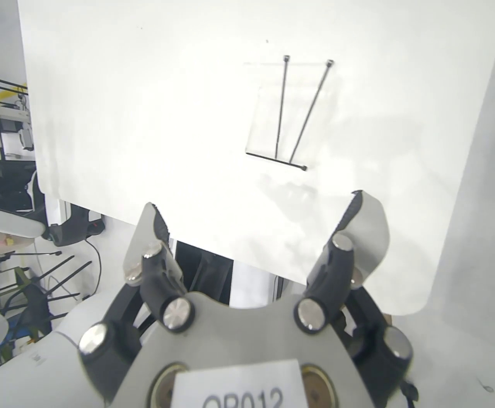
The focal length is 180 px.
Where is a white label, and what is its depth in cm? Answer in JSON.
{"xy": [273, 384], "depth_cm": 4.4}
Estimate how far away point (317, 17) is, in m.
0.183
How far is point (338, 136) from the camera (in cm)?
18.7
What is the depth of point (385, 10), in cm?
16.0
